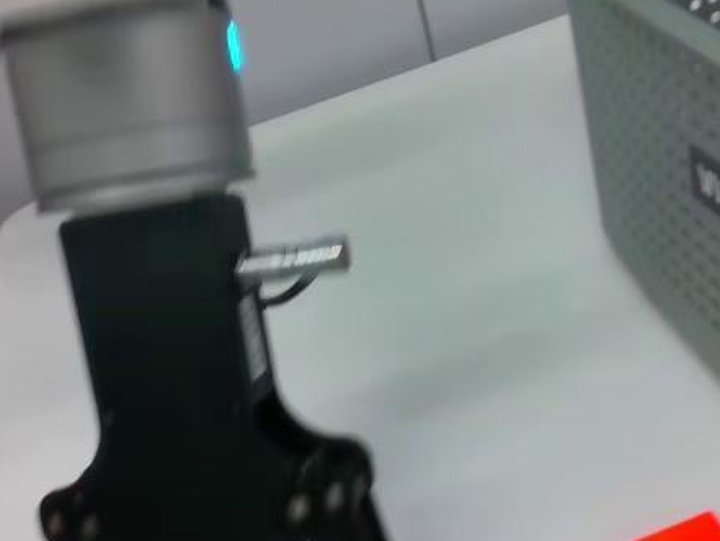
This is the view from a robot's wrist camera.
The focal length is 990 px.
In camera coordinates, the surface at column 408, row 110 has a depth of 65 centimeters.
Of the surface at column 262, row 532 and the surface at column 603, row 35, the lower depth value goes to the surface at column 262, row 532.
In this photo, of the surface at column 386, row 471 and the surface at column 263, row 211, the more distant one is the surface at column 263, row 211.
The surface at column 435, row 273 has a depth from the camera of 50 centimeters.
As the crow flies, the surface at column 408, row 110 to the surface at column 263, row 211 is 13 centimeters.
